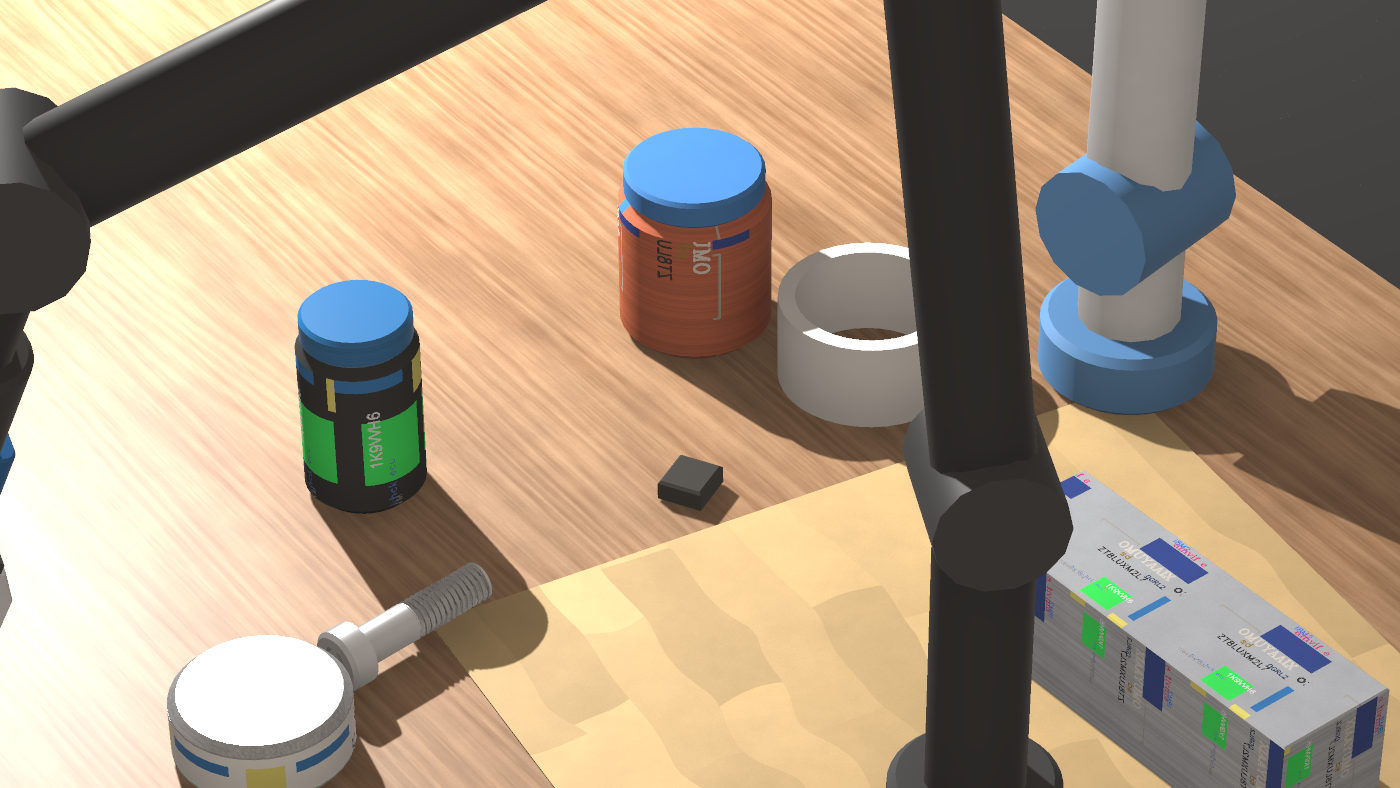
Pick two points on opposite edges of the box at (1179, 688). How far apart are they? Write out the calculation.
Physical size ≈ 9.3 cm
Edge pixels: (1132, 755), (1250, 590)
Apparent size = √((1250 − 1132)² + (755 − 590)²) = 203 px
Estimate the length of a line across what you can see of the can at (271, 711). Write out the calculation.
Physical size ≈ 8.5 cm
Edge pixels: (167, 711), (354, 711)
Apparent size = 354 − 167 = 187 px
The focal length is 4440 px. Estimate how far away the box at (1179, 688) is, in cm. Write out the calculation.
Depth = focal length × physical size / apparent size = 4440 × 9.3 / 203 = 203.4 cm
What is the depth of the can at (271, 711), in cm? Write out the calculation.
Depth = focal length × physical size / apparent size = 4440 × 8.5 / 187 = 201.8 cm
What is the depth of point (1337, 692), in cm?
196.3
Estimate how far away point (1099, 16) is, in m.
2.136
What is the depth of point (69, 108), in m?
1.667
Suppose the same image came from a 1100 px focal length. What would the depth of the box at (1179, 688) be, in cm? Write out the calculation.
Depth = focal length × physical size / apparent size = 1100 × 9.3 / 203 = 50.4 cm
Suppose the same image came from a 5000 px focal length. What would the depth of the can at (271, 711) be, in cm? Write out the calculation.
Depth = focal length × physical size / apparent size = 5000 × 8.5 / 187 = 227.3 cm
